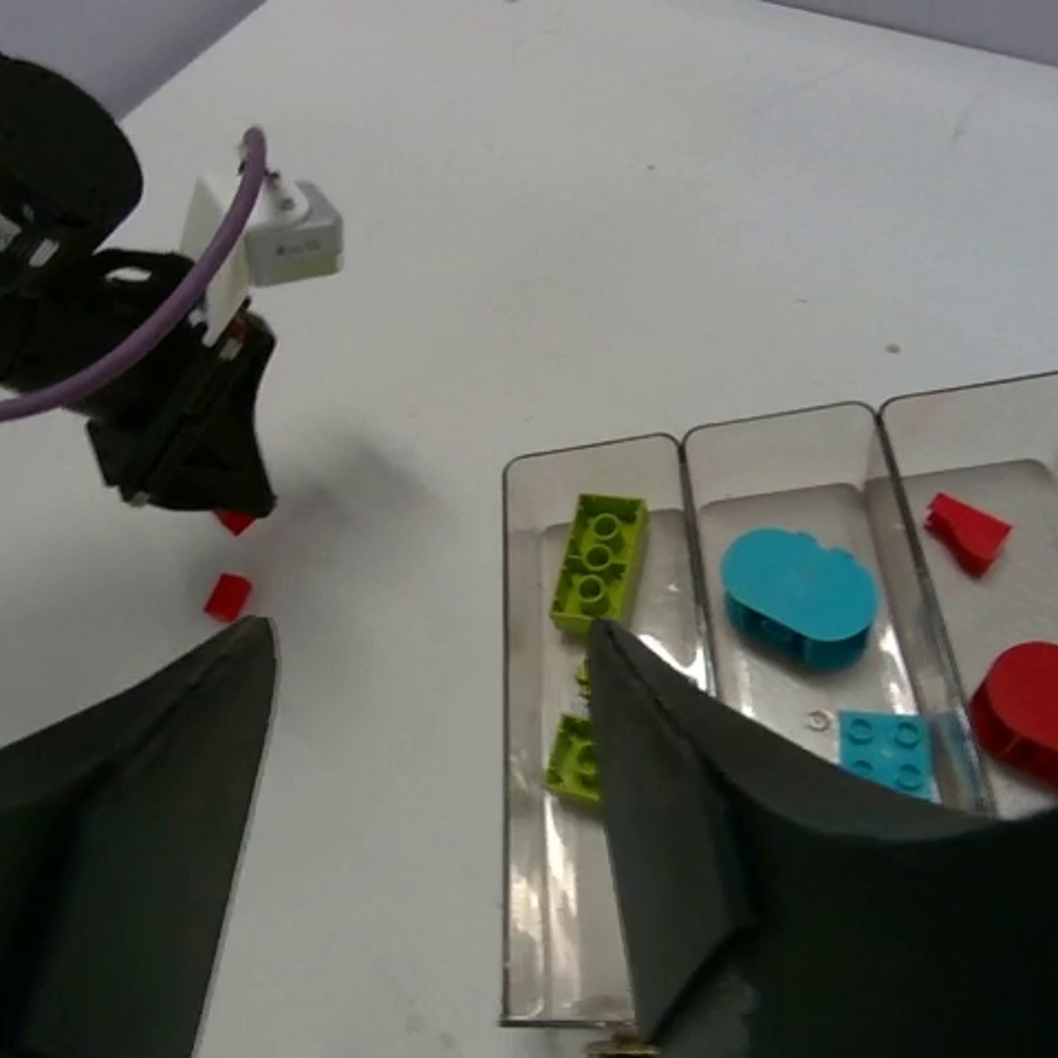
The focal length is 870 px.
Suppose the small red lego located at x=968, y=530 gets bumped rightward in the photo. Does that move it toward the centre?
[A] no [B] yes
A

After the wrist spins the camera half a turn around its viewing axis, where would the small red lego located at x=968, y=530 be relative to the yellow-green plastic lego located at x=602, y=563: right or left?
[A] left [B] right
A

